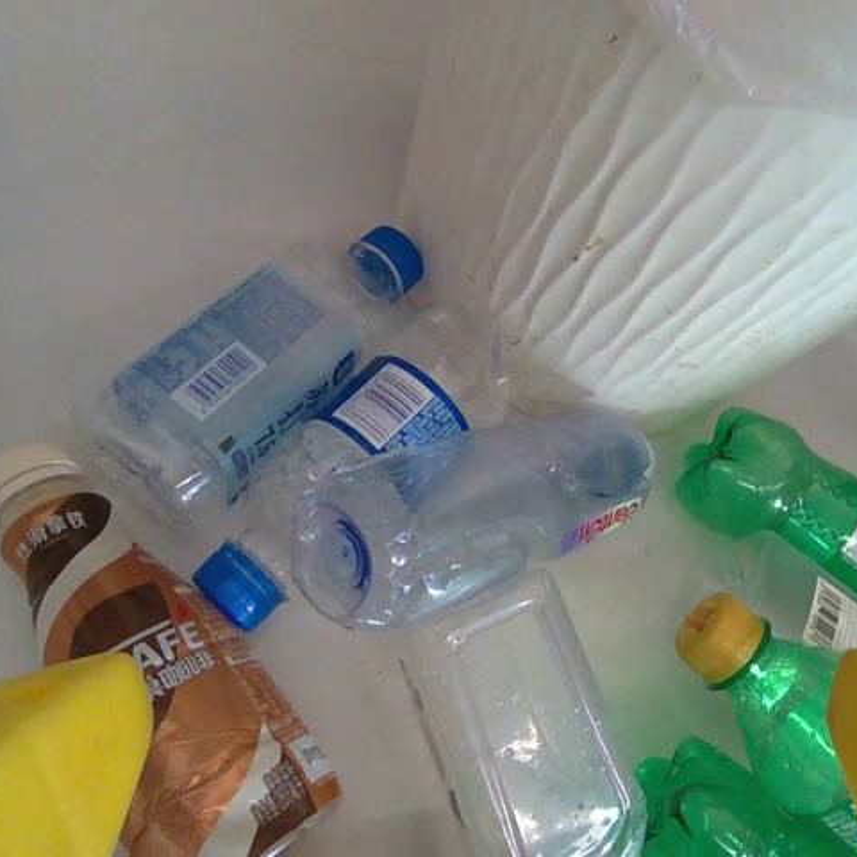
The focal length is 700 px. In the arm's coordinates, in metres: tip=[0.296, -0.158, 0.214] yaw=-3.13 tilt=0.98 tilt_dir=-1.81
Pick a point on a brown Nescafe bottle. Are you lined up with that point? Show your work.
Brown Nescafe bottle: pixel (234, 781)
Going straight down, the gripper lands at: (324, 751)
Gap right in the image: about -0.026 m
Gap up in the image: about -0.009 m
Image right, in the arm's axes = (cos(yaw), sin(yaw)) = (cos(-3.13), sin(-3.13)) = (-1.000, -0.012)
Image up, in the arm's axes = (-sin(yaw), cos(yaw)) = (0.012, -1.000)
Move = gap right * image right + gap up * image up = -0.026 * (-1.000, -0.012) + (-0.009) * (0.012, -1.000) = (0.026, 0.009) m
Goal = tip + move = (0.296, -0.158) + (0.026, 0.009) = (0.322, -0.149) m
Length of the move = sqrt(0.026^2 + 0.009^2) = 0.028 m
Lined up (within 0.02 m)? 0.028 >= 0.02, so no
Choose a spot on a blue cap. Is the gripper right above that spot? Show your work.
Blue cap: pixel (231, 579)
Going straight down, the gripper lands at: (324, 751)
Gap right in the image: about -0.035 m
Gap up in the image: about 0.055 m
Image right, in the arm's axes = (cos(yaw), sin(yaw)) = (cos(-3.13), sin(-3.13)) = (-1.000, -0.012)
Image up, in the arm's axes = (-sin(yaw), cos(yaw)) = (0.012, -1.000)
Move = gap right * image right + gap up * image up = -0.035 * (-1.000, -0.012) + 0.055 * (0.012, -1.000) = (0.036, -0.055) m
Goal = tip + move = (0.296, -0.158) + (0.036, -0.055) = (0.332, -0.213) m
Length of the move = sqrt(0.036^2 + (-0.055)^2) = 0.066 m
Lined up (within 0.02 m)? 0.066 >= 0.02, so no
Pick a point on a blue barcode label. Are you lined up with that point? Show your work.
Blue barcode label: pixel (234, 366)
Going straight down, the gripper lands at: (324, 751)
Gap right in the image: about -0.046 m
Gap up in the image: about 0.128 m
Image right, in the arm's axes = (cos(yaw), sin(yaw)) = (cos(-3.13), sin(-3.13)) = (-1.000, -0.012)
Image up, in the arm's axes = (-sin(yaw), cos(yaw)) = (0.012, -1.000)
Move = gap right * image right + gap up * image up = -0.046 * (-1.000, -0.012) + 0.128 * (0.012, -1.000) = (0.048, -0.127) m
Goal = tip + move = (0.296, -0.158) + (0.048, -0.127) = (0.344, -0.285) m
Length of the move = sqrt(0.048^2 + (-0.127)^2) = 0.136 m
Lined up (within 0.02 m)? 0.136 >= 0.02, so no
